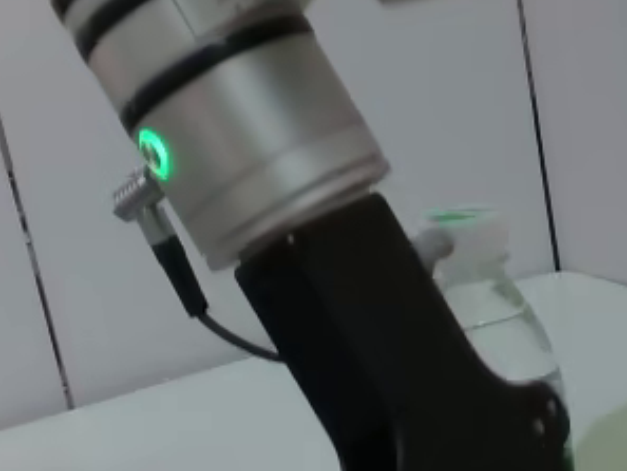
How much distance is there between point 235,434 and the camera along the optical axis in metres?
0.810

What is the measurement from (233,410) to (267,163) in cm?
54.2

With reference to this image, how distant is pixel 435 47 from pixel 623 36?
0.507 feet

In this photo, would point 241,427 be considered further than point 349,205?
Yes

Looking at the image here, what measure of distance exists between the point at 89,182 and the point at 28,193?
0.042 metres

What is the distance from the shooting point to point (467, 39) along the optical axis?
0.994 meters

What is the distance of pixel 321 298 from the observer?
1.090 ft

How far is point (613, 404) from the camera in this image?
0.736m

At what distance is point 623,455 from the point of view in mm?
556

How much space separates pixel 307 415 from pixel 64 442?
0.539ft

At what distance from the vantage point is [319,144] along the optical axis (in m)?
0.337

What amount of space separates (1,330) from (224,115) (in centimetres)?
62.4

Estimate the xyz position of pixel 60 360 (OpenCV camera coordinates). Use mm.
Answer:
(-180, 90, 934)

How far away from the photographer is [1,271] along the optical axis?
91.2 centimetres

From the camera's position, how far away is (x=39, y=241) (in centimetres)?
91.7

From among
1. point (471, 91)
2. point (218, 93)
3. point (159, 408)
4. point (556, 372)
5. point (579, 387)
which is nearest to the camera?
point (218, 93)

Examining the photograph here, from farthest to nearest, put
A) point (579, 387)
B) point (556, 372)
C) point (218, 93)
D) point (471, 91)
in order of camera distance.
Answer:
point (471, 91)
point (579, 387)
point (556, 372)
point (218, 93)

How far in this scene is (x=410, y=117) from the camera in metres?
0.990

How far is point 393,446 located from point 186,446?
488mm

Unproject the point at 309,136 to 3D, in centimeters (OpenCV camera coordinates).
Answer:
(-0.1, -2.6, 33.6)

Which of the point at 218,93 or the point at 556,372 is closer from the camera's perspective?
the point at 218,93

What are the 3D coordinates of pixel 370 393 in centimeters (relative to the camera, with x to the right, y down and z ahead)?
(1.5, 4.2, 33.4)

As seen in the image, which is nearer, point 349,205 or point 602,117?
point 349,205
